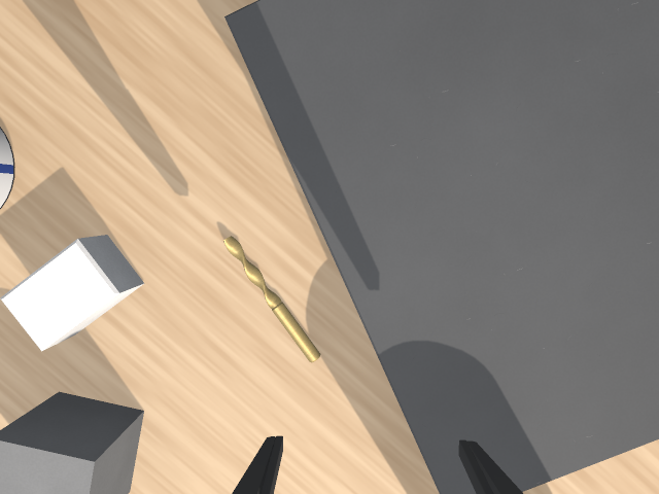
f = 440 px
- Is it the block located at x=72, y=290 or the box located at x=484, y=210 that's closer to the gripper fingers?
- the box
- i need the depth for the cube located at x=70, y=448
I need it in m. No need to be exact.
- roughly 0.16 m
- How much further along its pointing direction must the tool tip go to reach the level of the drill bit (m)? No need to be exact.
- roughly 0.06 m
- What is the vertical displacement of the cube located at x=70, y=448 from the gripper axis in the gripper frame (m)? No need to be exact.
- down: 0.02 m
